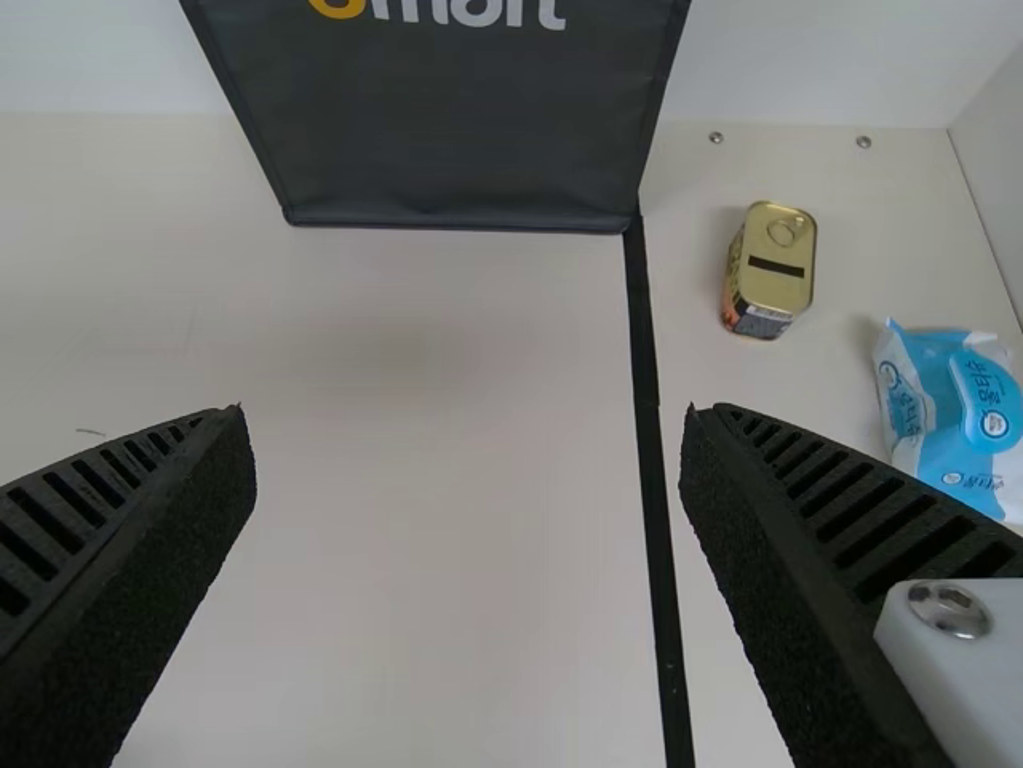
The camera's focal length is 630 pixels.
Prompt: Can you work out the 3D position of the black strip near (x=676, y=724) relative to the camera? Please use x forward, y left, z up and give the numbers in centimetres.
Response: (38.5, -10.2, -21.0)

Prompt: Give me the signed offset of the blue-white packet from the camera along each of the axes x forward, y left, z up, in centimetres.
Response: (42.2, -29.5, -0.1)

